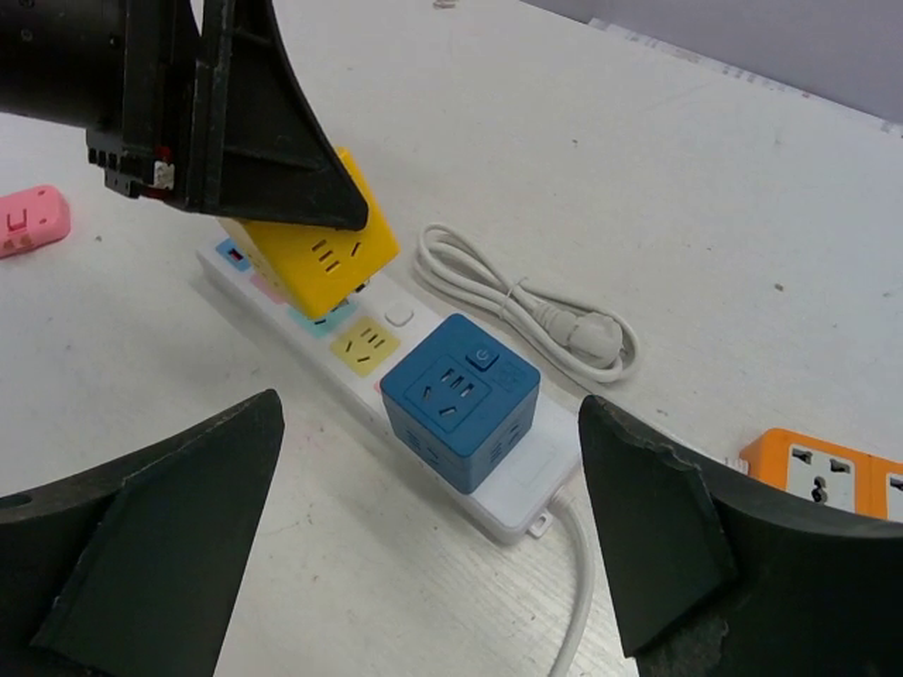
To avoid the white power strip at (510, 504), the gripper should sidestep left.
compared to the white power strip at (510, 504), the yellow adapter plug at (315, 264) is more to the left in this shot.
Toward the white power strip at (510, 504), the yellow adapter plug at (315, 264) must move in the image in this vertical direction: down.
